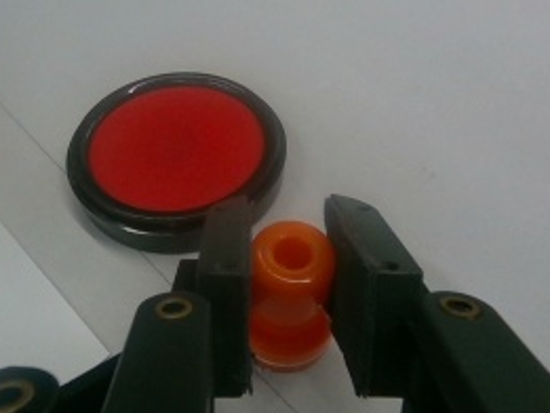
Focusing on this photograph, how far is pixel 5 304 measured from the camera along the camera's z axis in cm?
12.2

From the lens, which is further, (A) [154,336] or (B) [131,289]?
(B) [131,289]

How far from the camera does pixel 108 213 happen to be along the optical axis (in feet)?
0.417

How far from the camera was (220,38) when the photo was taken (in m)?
0.199

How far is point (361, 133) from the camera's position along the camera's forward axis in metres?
0.166

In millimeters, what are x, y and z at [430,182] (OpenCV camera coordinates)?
(51, -8, 154)

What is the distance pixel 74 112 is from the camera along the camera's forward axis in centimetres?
16.9

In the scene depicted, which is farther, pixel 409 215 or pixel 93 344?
pixel 409 215

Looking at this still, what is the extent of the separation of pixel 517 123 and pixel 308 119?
7.6 cm

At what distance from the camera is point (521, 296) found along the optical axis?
13.0cm

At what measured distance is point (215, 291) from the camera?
0.232ft

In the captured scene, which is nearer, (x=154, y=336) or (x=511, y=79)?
(x=154, y=336)

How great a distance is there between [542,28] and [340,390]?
188 mm

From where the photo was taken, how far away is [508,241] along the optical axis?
0.141 meters

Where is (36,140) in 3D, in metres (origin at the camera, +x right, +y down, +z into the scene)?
(-0.086, -0.024, 0.160)

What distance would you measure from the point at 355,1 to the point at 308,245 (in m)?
0.174

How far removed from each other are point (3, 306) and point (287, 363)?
8.2 cm
